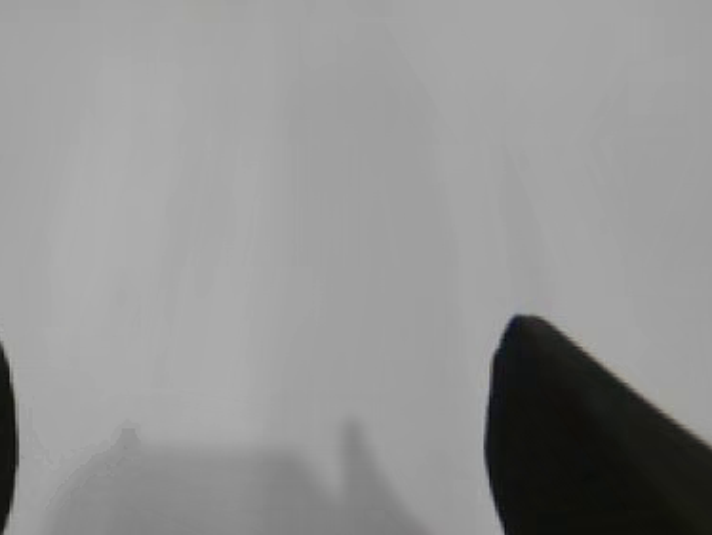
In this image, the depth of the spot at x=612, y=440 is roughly 4 in.
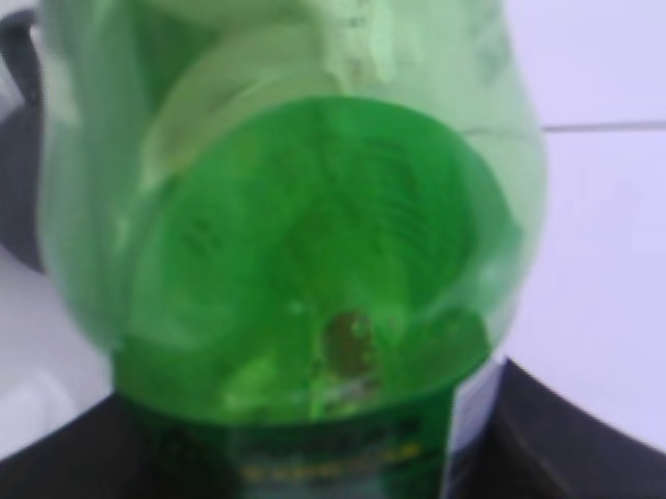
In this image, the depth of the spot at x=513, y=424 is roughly 3 in.
